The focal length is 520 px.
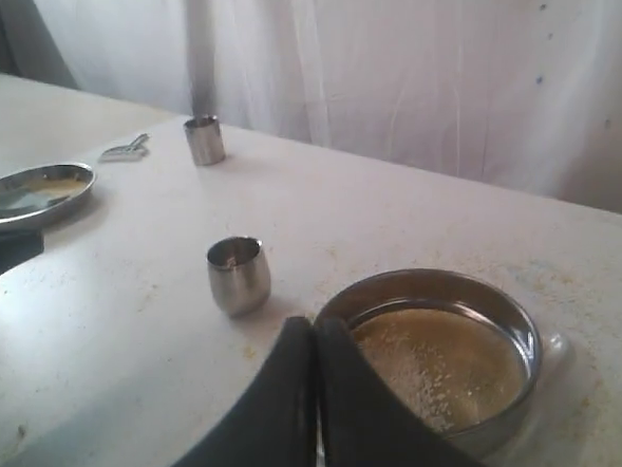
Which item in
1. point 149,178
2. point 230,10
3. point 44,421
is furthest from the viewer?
point 230,10

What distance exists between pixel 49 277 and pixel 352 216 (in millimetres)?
439

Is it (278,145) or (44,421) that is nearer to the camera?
(44,421)

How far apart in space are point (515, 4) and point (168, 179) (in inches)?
25.50

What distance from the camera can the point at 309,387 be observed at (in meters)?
0.093

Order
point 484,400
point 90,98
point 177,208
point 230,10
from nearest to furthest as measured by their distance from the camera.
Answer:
1. point 484,400
2. point 177,208
3. point 230,10
4. point 90,98

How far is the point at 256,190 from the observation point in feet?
2.916

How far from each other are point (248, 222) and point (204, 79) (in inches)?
24.60

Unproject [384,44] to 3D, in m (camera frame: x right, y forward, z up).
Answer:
(0.131, 0.922, 0.335)

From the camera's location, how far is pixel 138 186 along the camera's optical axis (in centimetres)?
96.4

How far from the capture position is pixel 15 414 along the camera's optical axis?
20.53 inches

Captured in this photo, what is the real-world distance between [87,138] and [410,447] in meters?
1.325

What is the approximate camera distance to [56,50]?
1.778m

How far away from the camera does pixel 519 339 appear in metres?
0.495

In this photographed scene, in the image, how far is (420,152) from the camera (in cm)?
97.2

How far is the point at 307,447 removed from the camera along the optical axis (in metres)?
0.083

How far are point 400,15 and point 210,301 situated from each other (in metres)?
0.580

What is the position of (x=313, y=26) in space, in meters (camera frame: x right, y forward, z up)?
(0.004, 0.996, 0.397)

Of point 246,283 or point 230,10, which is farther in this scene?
point 230,10

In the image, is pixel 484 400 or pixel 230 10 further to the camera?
pixel 230 10

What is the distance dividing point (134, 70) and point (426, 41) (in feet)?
3.074

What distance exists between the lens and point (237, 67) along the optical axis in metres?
1.180

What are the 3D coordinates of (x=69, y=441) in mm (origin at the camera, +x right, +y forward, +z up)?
(-223, 486, -191)
